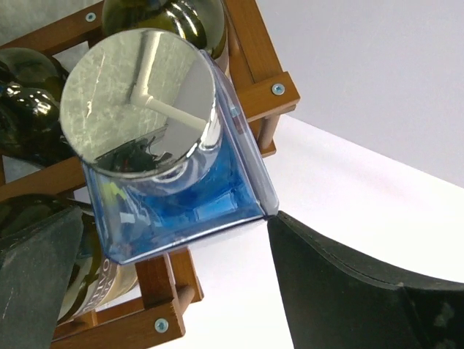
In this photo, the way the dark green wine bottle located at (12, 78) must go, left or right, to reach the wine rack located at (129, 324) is right.
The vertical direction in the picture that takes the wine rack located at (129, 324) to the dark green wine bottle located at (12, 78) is up.
